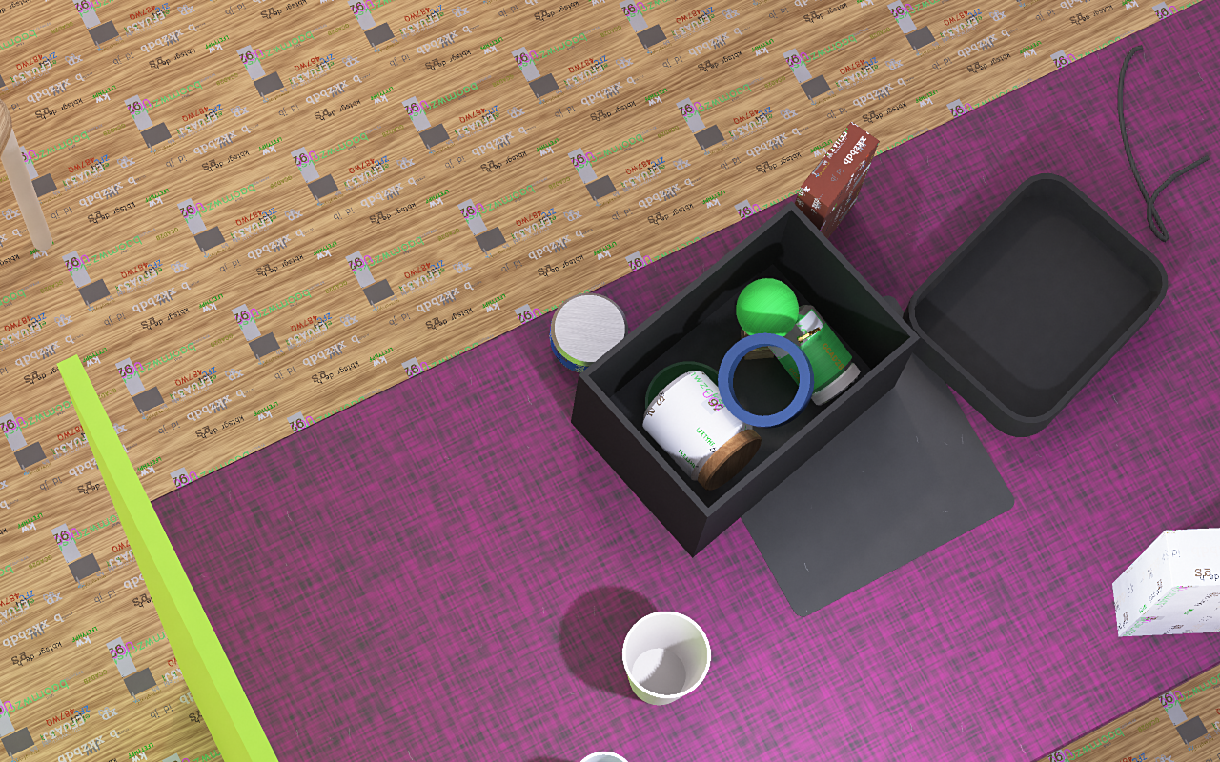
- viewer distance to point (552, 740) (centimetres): 296
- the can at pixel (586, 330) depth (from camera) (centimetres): 306
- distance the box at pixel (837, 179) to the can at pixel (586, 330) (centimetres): 32
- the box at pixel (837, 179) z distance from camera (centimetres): 297
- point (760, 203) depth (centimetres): 414
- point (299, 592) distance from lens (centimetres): 299
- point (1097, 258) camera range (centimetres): 316
